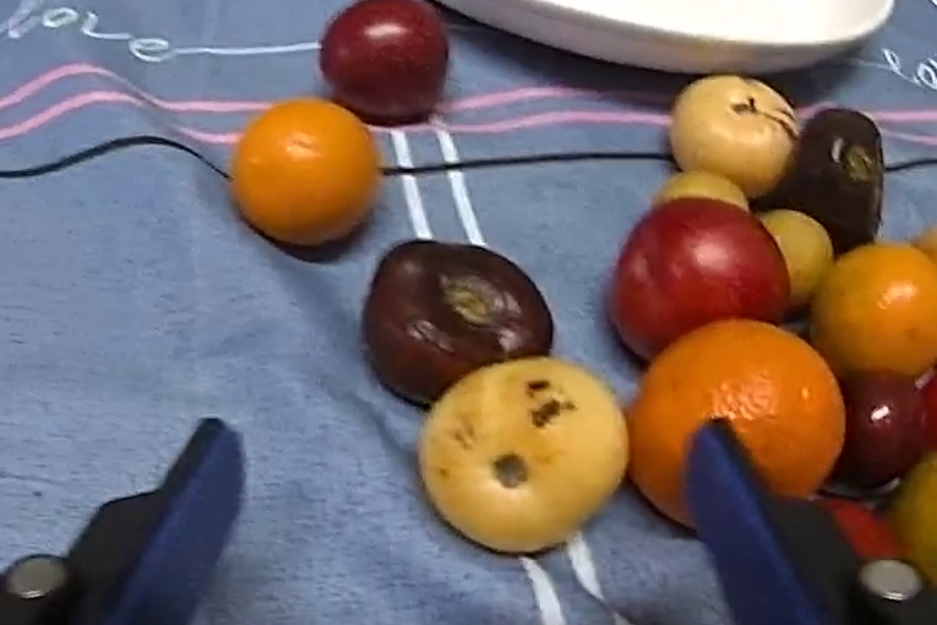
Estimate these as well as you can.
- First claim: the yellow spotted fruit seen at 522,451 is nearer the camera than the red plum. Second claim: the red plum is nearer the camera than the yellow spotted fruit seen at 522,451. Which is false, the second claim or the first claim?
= the second claim
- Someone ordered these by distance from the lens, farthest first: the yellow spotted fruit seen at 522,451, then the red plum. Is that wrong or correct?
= wrong
